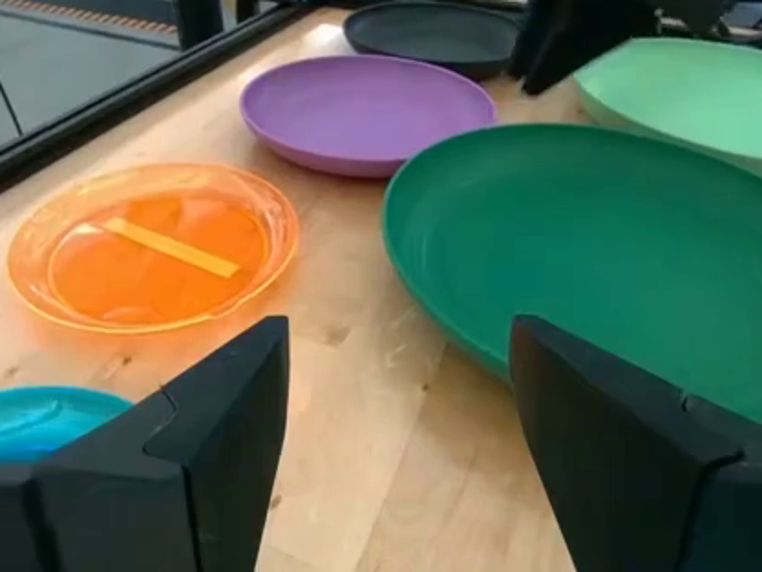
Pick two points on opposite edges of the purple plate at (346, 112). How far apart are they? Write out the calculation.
Real size ≈ 19.0 cm
Edges: (243, 116), (494, 116)
Apparent size = 494 − 243 = 251 px
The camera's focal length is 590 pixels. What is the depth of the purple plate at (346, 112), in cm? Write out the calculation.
Depth = focal length × real size ÷ apparent size = 590 × 19.0 ÷ 251 = 44.7 cm
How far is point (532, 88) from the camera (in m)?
0.37
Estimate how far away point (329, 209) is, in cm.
38.0
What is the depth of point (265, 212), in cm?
36.8
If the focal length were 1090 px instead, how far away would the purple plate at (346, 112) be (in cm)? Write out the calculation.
Depth = focal length × real size ÷ apparent size = 1090 × 19.0 ÷ 251 = 82.5 cm
